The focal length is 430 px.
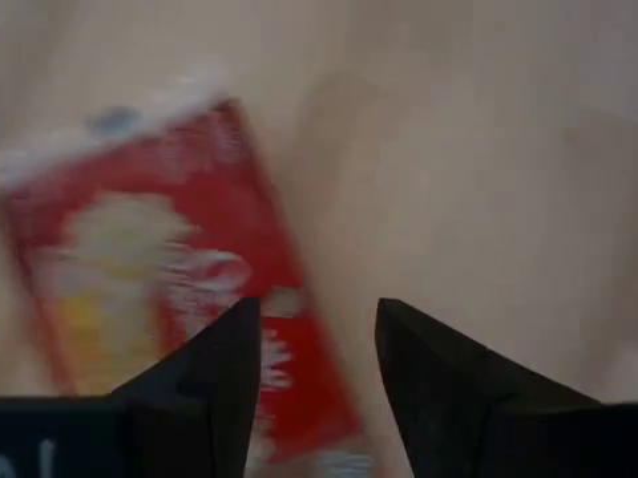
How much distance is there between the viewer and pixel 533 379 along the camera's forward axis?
6.7cm

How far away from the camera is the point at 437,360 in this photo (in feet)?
0.24

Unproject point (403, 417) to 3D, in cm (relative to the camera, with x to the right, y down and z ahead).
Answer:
(1.7, 3.6, 8.8)

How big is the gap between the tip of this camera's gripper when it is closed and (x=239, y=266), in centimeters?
5.8

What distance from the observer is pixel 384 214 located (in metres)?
0.17

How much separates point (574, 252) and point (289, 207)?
0.363ft

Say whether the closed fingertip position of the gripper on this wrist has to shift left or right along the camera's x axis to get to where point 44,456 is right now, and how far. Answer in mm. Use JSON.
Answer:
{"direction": "left", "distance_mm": 23}

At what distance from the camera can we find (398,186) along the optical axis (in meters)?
0.17

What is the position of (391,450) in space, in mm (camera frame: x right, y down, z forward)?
(27, 80, 164)

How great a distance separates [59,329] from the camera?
15.5 centimetres

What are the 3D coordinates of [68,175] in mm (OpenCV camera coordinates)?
(-99, -25, 163)

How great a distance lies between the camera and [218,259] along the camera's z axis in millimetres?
157

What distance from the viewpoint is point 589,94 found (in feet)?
0.58

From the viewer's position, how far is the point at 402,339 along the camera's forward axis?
87 millimetres

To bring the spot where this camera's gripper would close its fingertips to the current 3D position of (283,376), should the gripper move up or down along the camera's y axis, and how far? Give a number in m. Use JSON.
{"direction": "down", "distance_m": 0.030}

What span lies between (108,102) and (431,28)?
13.8 centimetres

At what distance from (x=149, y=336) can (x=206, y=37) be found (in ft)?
0.41

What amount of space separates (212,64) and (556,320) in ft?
0.56

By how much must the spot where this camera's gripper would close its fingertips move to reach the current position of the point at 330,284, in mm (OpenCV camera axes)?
(3, -2, 60)

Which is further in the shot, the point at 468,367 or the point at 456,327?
the point at 456,327

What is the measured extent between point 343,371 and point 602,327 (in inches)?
3.87

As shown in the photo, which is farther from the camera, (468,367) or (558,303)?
(558,303)

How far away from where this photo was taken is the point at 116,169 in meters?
0.16

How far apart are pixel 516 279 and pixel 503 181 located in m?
0.04

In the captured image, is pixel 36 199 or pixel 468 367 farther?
pixel 36 199
